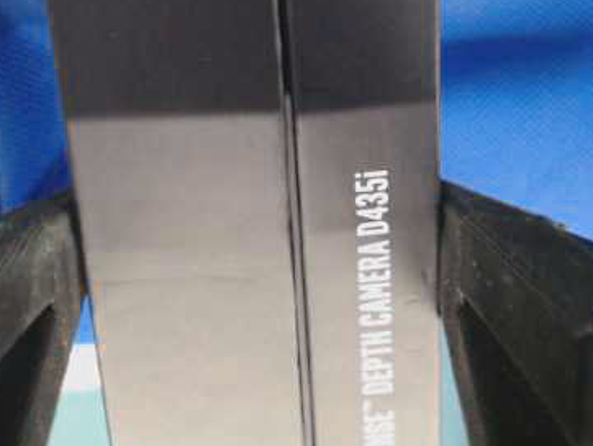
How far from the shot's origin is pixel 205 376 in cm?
15.4

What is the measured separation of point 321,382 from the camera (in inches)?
6.18

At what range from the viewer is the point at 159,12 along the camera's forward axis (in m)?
0.132

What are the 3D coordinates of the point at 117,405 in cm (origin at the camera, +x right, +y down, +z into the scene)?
(-2.7, 2.7, 15.5)

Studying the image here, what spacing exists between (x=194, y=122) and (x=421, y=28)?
3.3cm

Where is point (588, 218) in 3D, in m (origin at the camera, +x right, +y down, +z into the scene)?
(0.073, -0.001, 0.266)

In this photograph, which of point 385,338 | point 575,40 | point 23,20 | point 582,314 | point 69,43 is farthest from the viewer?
point 575,40

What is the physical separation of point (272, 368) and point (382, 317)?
1.8cm

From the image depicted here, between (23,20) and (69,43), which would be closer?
(69,43)

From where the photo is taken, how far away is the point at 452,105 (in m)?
0.245

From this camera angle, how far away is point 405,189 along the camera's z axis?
5.75 inches

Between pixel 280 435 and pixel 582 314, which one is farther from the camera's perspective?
pixel 280 435

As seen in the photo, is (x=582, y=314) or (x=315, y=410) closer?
(x=582, y=314)

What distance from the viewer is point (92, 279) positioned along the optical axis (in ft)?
0.482

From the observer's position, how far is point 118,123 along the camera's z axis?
13.8 centimetres

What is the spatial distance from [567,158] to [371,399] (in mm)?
120

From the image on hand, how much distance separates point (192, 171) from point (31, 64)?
0.094m

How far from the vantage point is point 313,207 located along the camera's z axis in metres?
0.146

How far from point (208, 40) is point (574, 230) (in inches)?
6.19

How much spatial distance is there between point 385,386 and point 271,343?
0.019 metres

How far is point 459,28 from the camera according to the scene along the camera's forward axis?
0.779ft

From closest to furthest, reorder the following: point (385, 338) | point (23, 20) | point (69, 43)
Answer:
1. point (69, 43)
2. point (385, 338)
3. point (23, 20)

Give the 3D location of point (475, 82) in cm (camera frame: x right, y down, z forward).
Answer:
(4.2, -3.3, 24.4)
